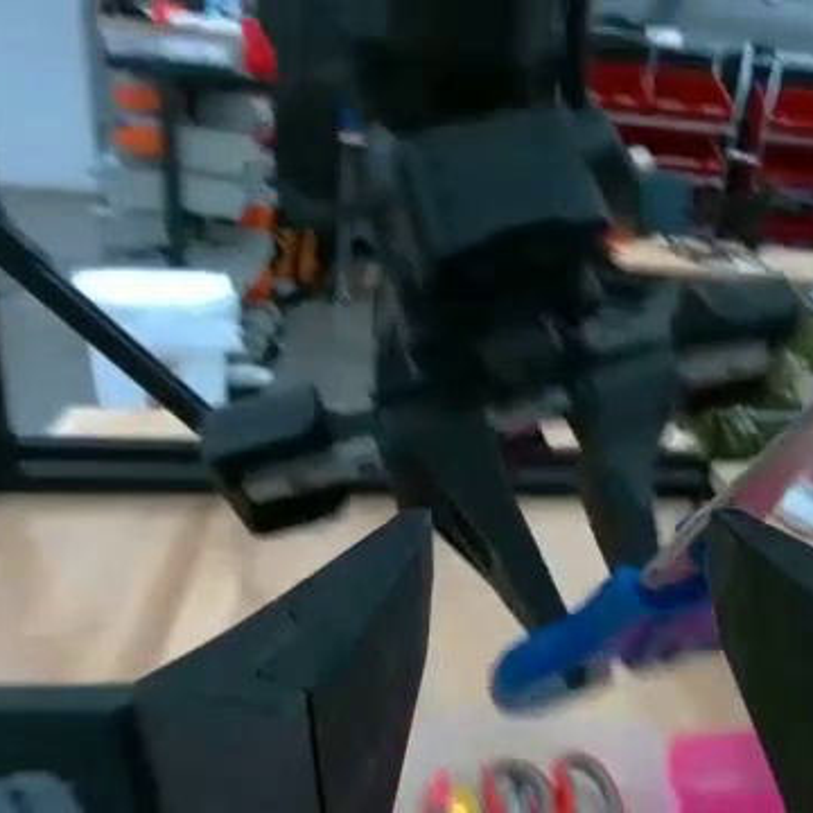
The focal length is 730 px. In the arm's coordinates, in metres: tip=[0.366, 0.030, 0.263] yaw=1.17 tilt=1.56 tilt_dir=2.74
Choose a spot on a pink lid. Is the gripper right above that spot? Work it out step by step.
Pink lid: at (723, 780)
Spot straight below the gripper: below the image
Error right in the image ≈ 0.138 m
Error up in the image ≈ 0.206 m
Image right, in the arm's axes = (cos(yaw), sin(yaw)) = (cos(1.17), sin(1.17)) = (0.390, 0.921)
Image up, in the arm's axes = (-sin(yaw), cos(yaw)) = (-0.921, 0.390)
Move = error right * image right + error up * image up = 0.138 * (0.390, 0.921) + 0.206 * (-0.921, 0.390) = (-0.136, 0.207) m
Goal = tip + move = (0.366, 0.030) + (-0.136, 0.207) = (0.230, 0.237) m
Distance to move = sqrt((-0.136)^2 + 0.207^2) = 0.248 m
Lined up (within 0.02 m)? 0.248 >= 0.02, so no
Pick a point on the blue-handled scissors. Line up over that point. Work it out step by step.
Blue-handled scissors: at (642, 622)
Spot straight below the gripper: below the image
Error right in the image ≈ 0.024 m
Error up in the image ≈ 0.032 m
Image right, in the arm's axes = (cos(yaw), sin(yaw)) = (cos(1.17), sin(1.17)) = (0.390, 0.921)
Image up, in the arm's axes = (-sin(yaw), cos(yaw)) = (-0.921, 0.390)
Move = error right * image right + error up * image up = 0.024 * (0.390, 0.921) + 0.032 * (-0.921, 0.390) = (-0.020, 0.035) m
Goal = tip + move = (0.366, 0.030) + (-0.020, 0.035) = (0.346, 0.065) m
Distance to move = sqrt((-0.020)^2 + 0.035^2) = 0.040 m
Lined up already (within 0.02 m)? 0.040 >= 0.02, so no
